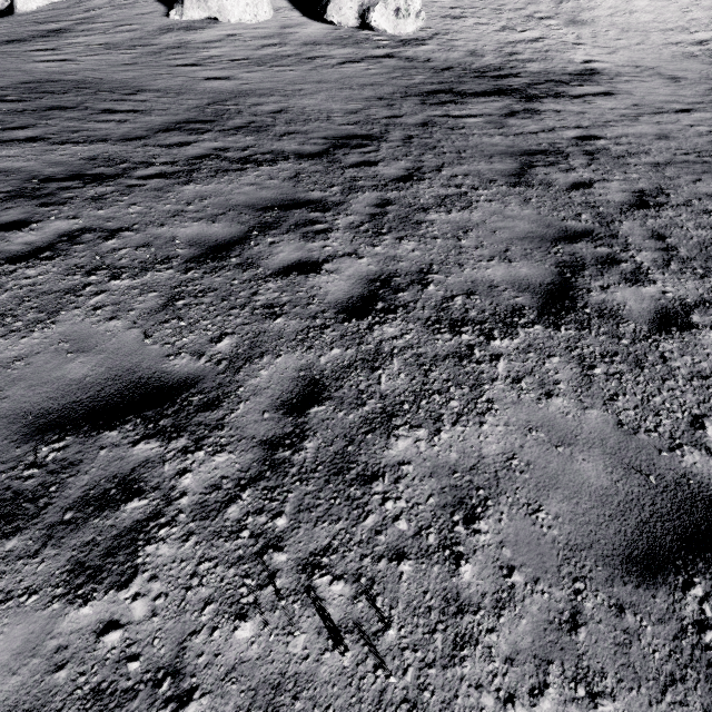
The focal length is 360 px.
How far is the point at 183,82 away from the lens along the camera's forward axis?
1227cm

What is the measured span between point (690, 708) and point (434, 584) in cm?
124

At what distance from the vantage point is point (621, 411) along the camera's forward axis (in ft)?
9.53

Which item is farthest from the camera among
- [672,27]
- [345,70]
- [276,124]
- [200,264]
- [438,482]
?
[672,27]

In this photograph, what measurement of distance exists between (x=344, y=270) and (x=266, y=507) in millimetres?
2873

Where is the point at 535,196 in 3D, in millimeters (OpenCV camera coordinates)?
(3164, -2811, 6270)

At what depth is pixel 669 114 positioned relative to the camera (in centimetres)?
1111

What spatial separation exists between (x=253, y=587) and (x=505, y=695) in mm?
1342

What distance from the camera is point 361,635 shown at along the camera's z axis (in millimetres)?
1821

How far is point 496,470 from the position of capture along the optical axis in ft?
8.17

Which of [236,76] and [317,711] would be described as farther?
[236,76]

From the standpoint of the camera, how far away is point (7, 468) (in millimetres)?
2385

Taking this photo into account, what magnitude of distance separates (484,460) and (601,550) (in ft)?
2.66

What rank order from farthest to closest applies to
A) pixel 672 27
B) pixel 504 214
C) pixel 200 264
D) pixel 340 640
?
1. pixel 672 27
2. pixel 504 214
3. pixel 200 264
4. pixel 340 640

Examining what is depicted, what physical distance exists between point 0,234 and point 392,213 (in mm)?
5329

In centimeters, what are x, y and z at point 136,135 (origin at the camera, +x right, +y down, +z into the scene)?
(-501, -504, 812)

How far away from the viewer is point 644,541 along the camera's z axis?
2.19 m

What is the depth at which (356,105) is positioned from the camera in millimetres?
10828

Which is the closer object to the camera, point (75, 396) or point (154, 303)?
point (75, 396)

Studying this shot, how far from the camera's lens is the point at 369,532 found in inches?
85.5

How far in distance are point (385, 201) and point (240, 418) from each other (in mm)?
4565

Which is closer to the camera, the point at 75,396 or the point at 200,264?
the point at 75,396

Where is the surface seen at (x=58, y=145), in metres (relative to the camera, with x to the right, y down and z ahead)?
(-6.24, -4.42, 7.46)
